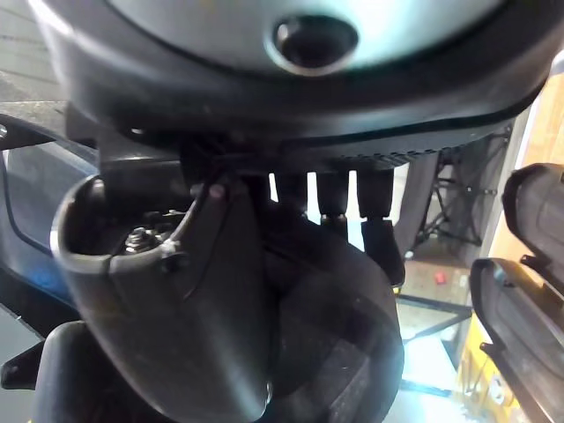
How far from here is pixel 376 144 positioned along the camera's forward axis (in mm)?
70

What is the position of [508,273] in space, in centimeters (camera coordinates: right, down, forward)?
(34.5, 8.9, 41.6)

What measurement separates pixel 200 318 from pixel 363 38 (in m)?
0.06

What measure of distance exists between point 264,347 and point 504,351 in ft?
1.63

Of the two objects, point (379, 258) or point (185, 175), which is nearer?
point (185, 175)

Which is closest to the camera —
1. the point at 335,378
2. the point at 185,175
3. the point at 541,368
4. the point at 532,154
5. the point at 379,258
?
the point at 185,175

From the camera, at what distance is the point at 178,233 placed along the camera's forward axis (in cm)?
4.9

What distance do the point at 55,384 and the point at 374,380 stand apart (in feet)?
0.35

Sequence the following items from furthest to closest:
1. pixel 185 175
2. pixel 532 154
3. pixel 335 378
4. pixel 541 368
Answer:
pixel 532 154
pixel 541 368
pixel 335 378
pixel 185 175

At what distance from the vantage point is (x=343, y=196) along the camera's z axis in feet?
0.43

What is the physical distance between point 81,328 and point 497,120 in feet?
0.47

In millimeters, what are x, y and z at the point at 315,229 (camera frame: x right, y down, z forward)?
(10, 5, 98)

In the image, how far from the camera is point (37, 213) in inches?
5.31

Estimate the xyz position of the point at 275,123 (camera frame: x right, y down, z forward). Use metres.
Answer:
(-0.003, -0.020, 0.056)

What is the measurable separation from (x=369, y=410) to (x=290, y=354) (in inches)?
1.22

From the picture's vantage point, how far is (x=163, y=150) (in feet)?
0.18

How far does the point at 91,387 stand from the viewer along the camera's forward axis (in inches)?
3.49

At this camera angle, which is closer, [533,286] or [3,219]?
[3,219]

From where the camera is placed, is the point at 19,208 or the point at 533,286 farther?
the point at 533,286

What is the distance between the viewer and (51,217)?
135mm

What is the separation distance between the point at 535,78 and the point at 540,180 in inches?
17.79

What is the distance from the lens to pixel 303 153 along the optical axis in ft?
0.23

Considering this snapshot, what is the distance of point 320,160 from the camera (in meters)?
0.08
